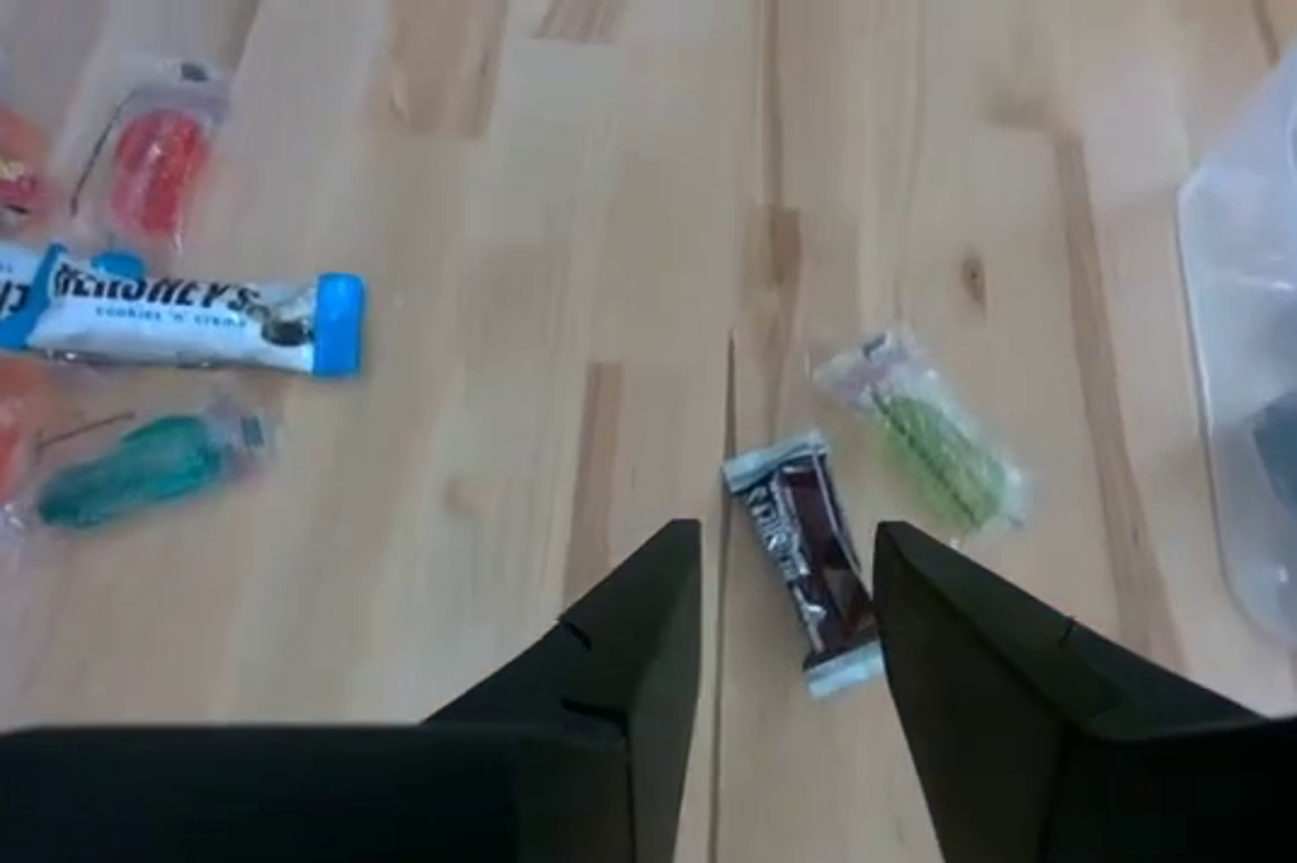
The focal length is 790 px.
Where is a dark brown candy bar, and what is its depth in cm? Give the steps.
Pixel: (776, 476)
Endpoints: (771, 448), (850, 685)
Apparent size = √((850 − 771)² + (685 − 448)²) = 250 px
True size ≈ 7.0 cm
Distance from the camera = focal length × true size ÷ apparent size = 790 × 7.0 ÷ 250 = 22.1 cm
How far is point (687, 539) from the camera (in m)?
0.10
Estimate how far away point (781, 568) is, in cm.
22.0
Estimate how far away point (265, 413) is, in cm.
22.7
